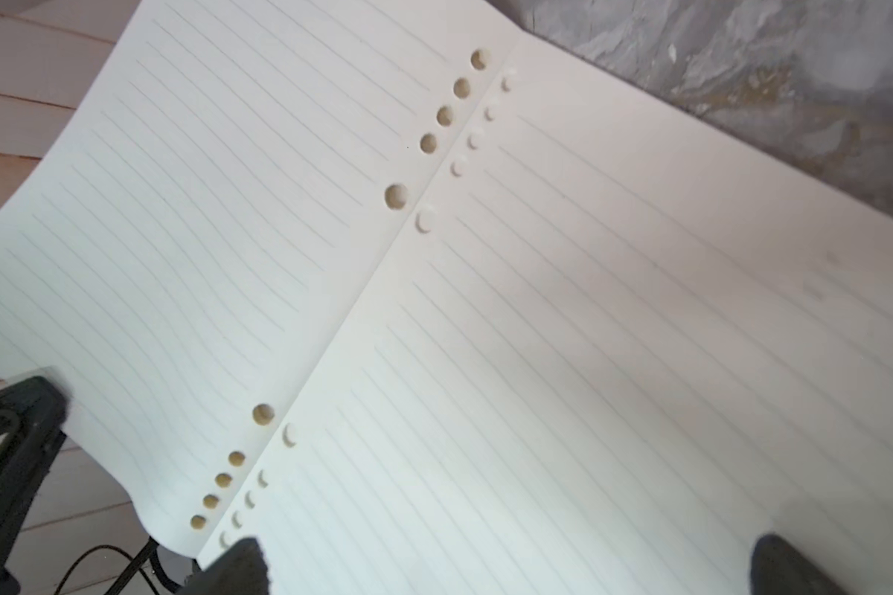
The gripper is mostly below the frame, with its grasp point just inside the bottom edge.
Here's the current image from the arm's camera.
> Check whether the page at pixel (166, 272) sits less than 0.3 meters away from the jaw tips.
Yes
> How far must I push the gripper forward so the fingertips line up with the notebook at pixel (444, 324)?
About 6.5 centimeters.
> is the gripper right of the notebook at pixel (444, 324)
Yes
